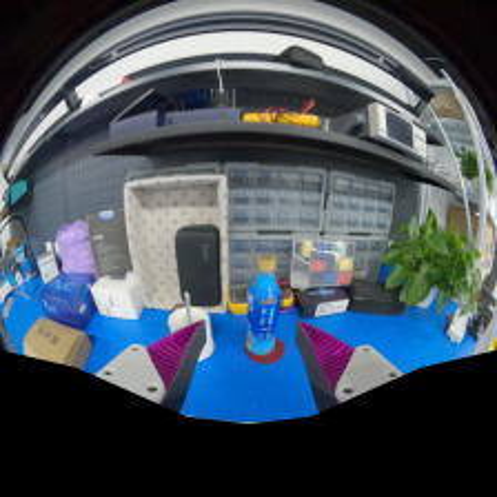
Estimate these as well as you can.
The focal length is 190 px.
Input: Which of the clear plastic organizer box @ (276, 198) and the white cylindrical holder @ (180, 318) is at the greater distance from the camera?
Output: the clear plastic organizer box
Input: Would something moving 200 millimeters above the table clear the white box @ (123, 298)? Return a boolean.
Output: true
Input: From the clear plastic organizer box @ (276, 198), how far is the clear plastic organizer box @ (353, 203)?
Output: 244 millimeters
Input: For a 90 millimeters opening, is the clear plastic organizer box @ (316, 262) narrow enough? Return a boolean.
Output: false
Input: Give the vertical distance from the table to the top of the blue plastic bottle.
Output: 215 millimeters
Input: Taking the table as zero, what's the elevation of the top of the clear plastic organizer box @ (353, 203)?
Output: 369 millimeters
